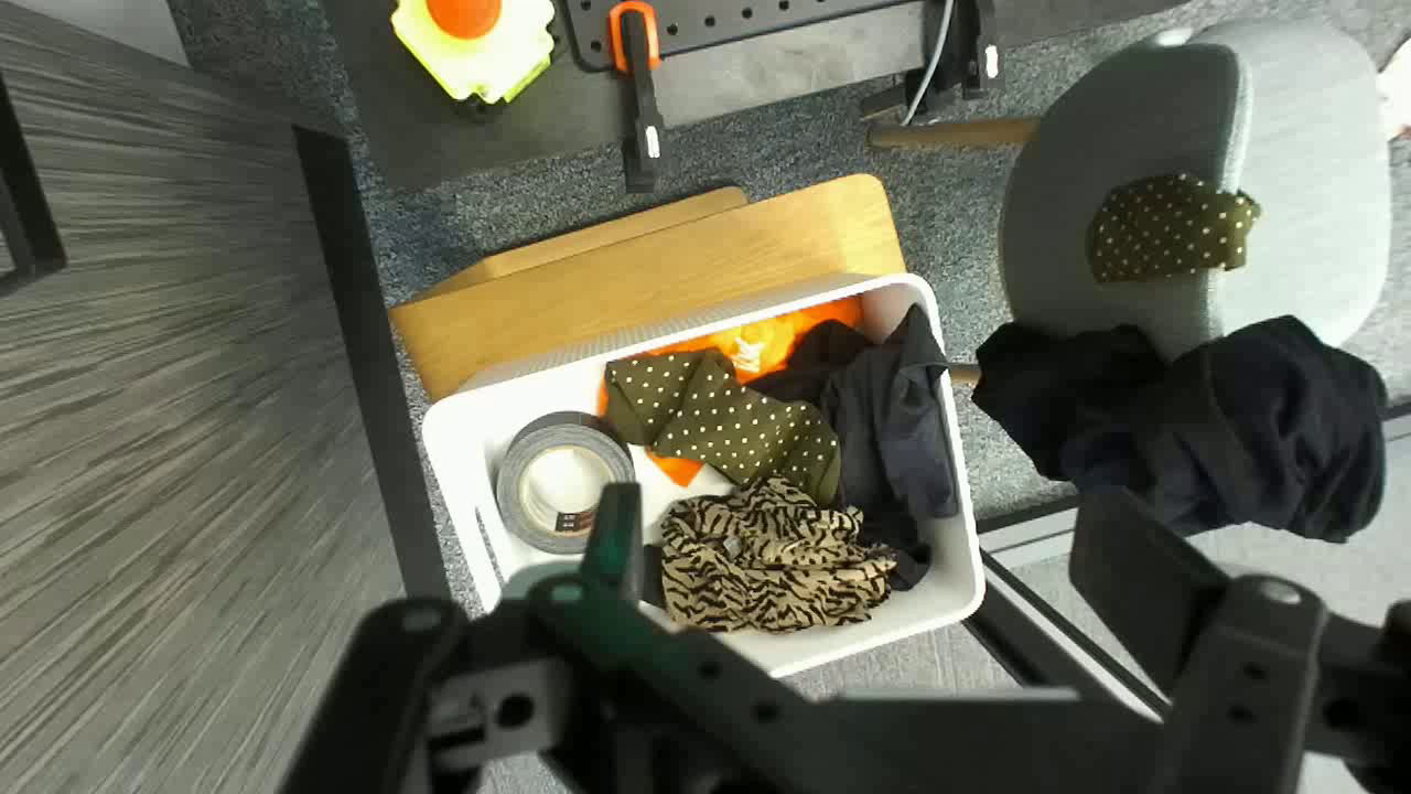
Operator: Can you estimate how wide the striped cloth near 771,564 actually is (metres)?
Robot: about 0.134 metres
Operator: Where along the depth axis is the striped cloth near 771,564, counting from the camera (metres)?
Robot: about 0.693 metres
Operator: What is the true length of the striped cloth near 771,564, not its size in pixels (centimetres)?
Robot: about 19.8 centimetres
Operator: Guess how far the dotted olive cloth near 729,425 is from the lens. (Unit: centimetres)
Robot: about 68.4 centimetres
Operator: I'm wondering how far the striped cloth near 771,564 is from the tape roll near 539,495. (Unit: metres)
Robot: about 0.218 metres
